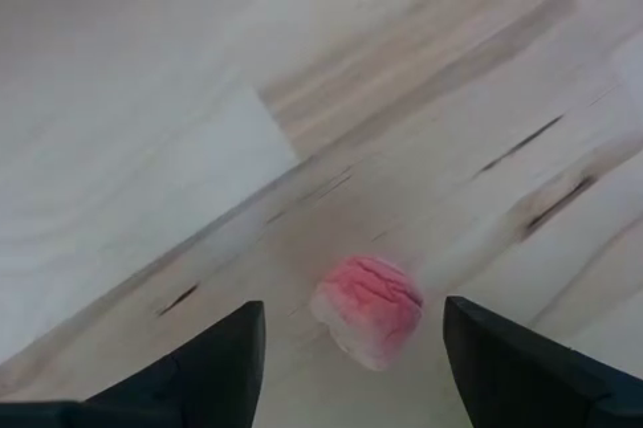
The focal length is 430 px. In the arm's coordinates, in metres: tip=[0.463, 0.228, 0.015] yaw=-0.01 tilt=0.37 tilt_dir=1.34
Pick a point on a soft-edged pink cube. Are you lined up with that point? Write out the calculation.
Soft-edged pink cube: pixel (366, 302)
Spot straight below the gripper: (352, 317)
Offset right in the image ≈ 0.004 m
Offset up in the image ≈ 0.004 m
Image right, in the arm's axes = (cos(yaw), sin(yaw)) = (cos(-0.01), sin(-0.01)) = (1.000, -0.010)
Image up, in the arm's axes = (-sin(yaw), cos(yaw)) = (0.010, 1.000)
Move = offset right × image right + offset up × image up = 0.004 × (1.000, -0.010) + 0.004 × (0.010, 1.000) = (0.004, 0.004) m
Target = tip + move = (0.463, 0.228) + (0.004, 0.004) = (0.467, 0.232) m
Distance to move = √(0.004² + 0.004²) = 0.006 m
Lined up (within 0.02 m)? 0.006 < 0.02, so yes
